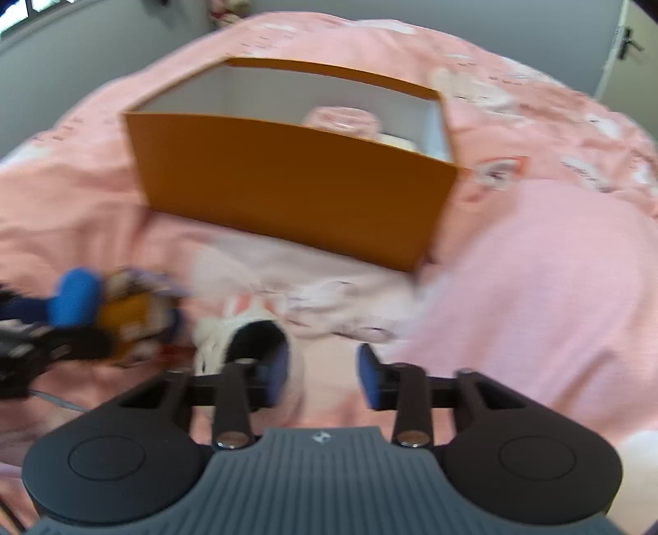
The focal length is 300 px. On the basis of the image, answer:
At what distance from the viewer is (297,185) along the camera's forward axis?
0.24m

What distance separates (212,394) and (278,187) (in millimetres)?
192

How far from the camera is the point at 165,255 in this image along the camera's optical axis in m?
0.27

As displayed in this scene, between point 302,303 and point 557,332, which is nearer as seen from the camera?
point 557,332

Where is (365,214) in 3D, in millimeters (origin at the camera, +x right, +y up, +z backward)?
(33, 50, -240)

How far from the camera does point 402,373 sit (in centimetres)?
9.3

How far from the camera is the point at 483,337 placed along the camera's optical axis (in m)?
0.18

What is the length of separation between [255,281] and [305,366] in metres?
0.08

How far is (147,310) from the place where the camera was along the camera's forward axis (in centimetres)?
16.9

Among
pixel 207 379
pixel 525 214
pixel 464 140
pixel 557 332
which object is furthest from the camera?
pixel 464 140

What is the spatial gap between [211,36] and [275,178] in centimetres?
90.0

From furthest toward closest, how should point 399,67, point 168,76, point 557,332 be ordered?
point 168,76, point 399,67, point 557,332

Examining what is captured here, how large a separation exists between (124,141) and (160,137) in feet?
0.48

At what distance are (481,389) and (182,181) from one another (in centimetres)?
28.2

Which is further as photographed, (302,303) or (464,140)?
(464,140)

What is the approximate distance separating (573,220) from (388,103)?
27.8 centimetres

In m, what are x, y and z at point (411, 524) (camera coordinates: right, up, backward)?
(0.013, -0.037, -0.033)

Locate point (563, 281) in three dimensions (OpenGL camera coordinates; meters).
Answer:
(0.149, -0.002, -0.149)

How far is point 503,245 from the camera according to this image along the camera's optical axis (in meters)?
0.20

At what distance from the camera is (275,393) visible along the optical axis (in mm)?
93

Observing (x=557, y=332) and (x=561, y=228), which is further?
(x=561, y=228)

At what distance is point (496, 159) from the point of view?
0.30 m

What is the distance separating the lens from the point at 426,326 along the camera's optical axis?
0.697ft
